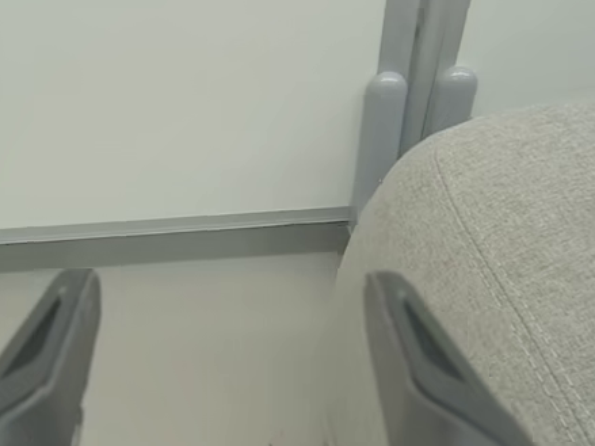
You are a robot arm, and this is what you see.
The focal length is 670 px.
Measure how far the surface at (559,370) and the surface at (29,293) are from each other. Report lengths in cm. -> 63.6
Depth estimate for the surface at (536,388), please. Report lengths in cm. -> 25.8
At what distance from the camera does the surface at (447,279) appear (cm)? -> 32.0
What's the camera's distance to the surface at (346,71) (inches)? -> 26.2
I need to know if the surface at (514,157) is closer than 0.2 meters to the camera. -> Nope
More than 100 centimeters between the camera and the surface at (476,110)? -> Nope
